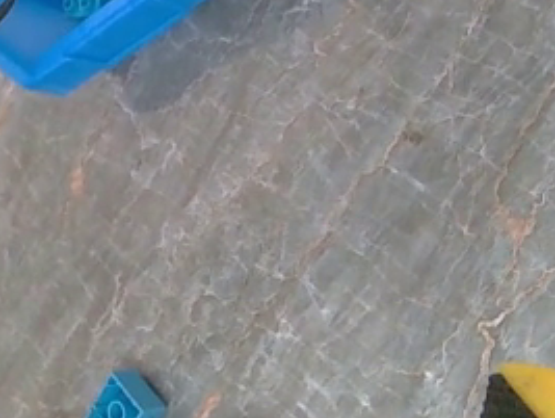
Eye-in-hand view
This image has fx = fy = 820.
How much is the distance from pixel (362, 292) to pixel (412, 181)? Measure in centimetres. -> 5.8 centimetres
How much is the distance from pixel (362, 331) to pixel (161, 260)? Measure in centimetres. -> 13.5 centimetres
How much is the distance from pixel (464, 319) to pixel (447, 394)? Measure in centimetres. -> 3.4 centimetres
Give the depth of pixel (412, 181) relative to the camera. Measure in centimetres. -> 39.1 centimetres
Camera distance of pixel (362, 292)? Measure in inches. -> 15.9 inches
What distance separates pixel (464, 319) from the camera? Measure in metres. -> 0.374 metres
